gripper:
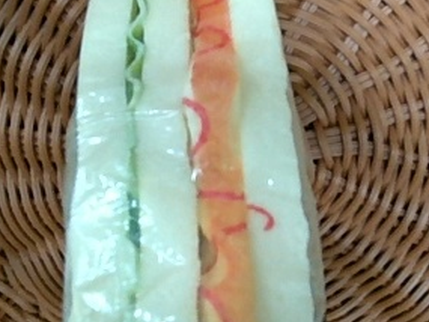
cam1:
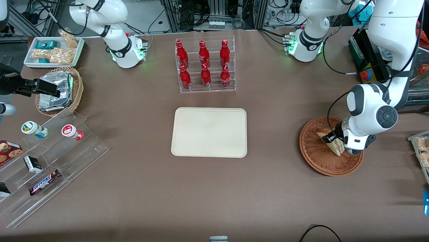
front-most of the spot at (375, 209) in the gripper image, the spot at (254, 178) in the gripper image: the spot at (254, 178) in the gripper image
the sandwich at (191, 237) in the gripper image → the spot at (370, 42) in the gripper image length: 10.8 cm
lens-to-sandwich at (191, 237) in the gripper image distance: 11.3 cm
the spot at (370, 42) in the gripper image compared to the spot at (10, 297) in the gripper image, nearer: the spot at (370, 42) in the gripper image
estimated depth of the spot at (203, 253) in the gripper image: 11.1 cm
